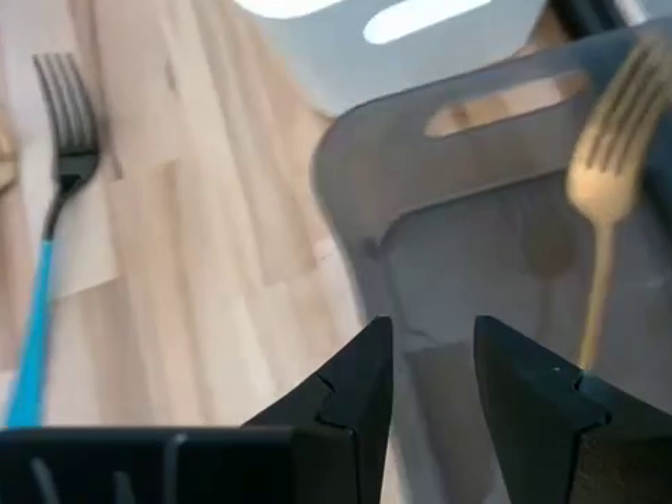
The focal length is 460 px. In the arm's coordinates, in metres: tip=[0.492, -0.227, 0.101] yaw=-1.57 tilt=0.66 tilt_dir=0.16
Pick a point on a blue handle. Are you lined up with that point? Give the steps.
Blue handle: at (25, 406)
Going straight down, the gripper lands at: (449, 359)
Error right in the picture: about -0.199 m
Error up in the picture: about -0.022 m
Picture right, in the arm's axes = (cos(yaw), sin(yaw)) = (cos(-1.57), sin(-1.57)) = (0.001, -1.000)
Picture up, in the arm's axes = (-sin(yaw), cos(yaw)) = (1.000, 0.001)
Move = error right * picture right + error up * picture up = -0.199 * (0.001, -1.000) + (-0.022) * (1.000, 0.001) = (-0.022, 0.199) m
New position = tip + move = (0.492, -0.227) + (-0.022, 0.199) = (0.470, -0.028) m
Distance to move = sqrt((-0.022)^2 + 0.199^2) = 0.200 m
Lined up (within 0.02 m)? 0.200 >= 0.02, so no
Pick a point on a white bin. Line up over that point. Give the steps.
White bin: at (364, 49)
Going straight down, the gripper lands at: (449, 359)
Error right in the picture: about -0.030 m
Error up in the picture: about 0.118 m
Picture right, in the arm's axes = (cos(yaw), sin(yaw)) = (cos(-1.57), sin(-1.57)) = (0.001, -1.000)
Picture up, in the arm's axes = (-sin(yaw), cos(yaw)) = (1.000, 0.001)
Move = error right * picture right + error up * picture up = -0.030 * (0.001, -1.000) + 0.118 * (1.000, 0.001) = (0.118, 0.030) m
New position = tip + move = (0.492, -0.227) + (0.118, 0.030) = (0.610, -0.197) m
Distance to move = sqrt(0.118^2 + 0.030^2) = 0.122 m
Lined up before moving (within 0.02 m)? 0.122 >= 0.02, so no
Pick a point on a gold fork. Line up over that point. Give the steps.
Gold fork: at (613, 142)
Going straight down, the gripper lands at: (449, 359)
Error right in the picture: about 0.060 m
Error up in the picture: about 0.070 m
Picture right, in the arm's axes = (cos(yaw), sin(yaw)) = (cos(-1.57), sin(-1.57)) = (0.001, -1.000)
Picture up, in the arm's axes = (-sin(yaw), cos(yaw)) = (1.000, 0.001)
Move = error right * picture right + error up * picture up = 0.060 * (0.001, -1.000) + 0.070 * (1.000, 0.001) = (0.070, -0.060) m
New position = tip + move = (0.492, -0.227) + (0.070, -0.060) = (0.562, -0.287) m
Distance to move = sqrt(0.070^2 + (-0.060)^2) = 0.092 m
Lined up before moving (within 0.02 m)? 0.092 >= 0.02, so no
